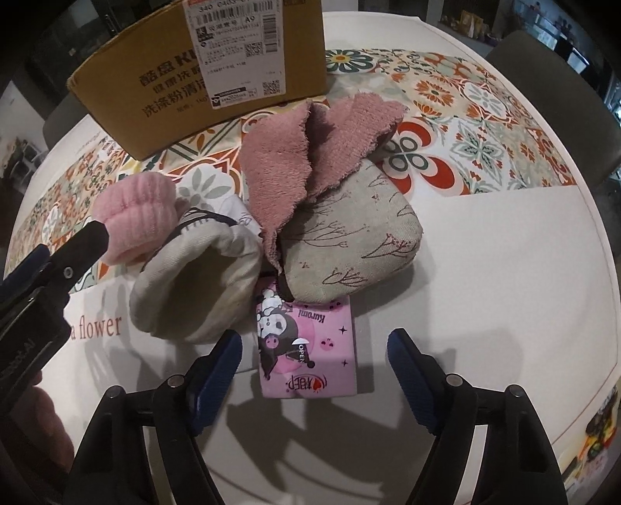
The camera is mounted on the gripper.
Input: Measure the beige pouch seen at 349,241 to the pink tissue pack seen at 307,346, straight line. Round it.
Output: 6 cm
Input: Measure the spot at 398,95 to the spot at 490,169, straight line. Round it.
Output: 12 cm
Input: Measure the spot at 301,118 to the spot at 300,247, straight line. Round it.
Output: 8 cm
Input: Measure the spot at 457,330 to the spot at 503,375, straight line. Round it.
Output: 6 cm
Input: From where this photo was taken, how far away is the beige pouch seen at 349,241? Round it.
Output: 12 cm
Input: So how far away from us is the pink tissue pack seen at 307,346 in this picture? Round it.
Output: 12 cm
